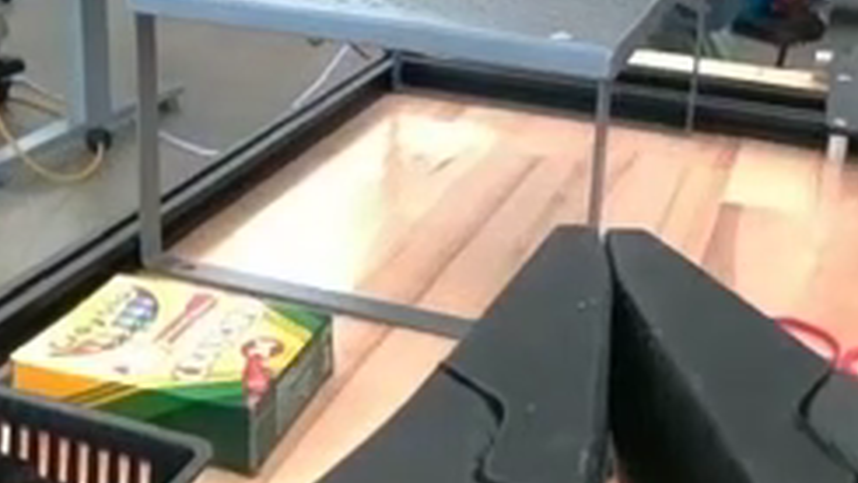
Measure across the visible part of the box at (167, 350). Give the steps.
Physical size ≈ 10.1 cm
Opposite edges: (67, 312), (306, 403)
Size in the image = √((306 − 67)² + (403 − 312)²) = 256 px
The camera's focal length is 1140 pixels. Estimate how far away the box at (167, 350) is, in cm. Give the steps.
Depth = focal length × physical size ÷ size in the image = 1140 × 10.1 ÷ 256 = 45.0 cm
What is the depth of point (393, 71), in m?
0.807
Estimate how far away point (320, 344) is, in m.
0.437
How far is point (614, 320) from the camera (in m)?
0.089
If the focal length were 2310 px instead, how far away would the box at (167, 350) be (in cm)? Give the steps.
Depth = focal length × physical size ÷ size in the image = 2310 × 10.1 ÷ 256 = 91.1 cm
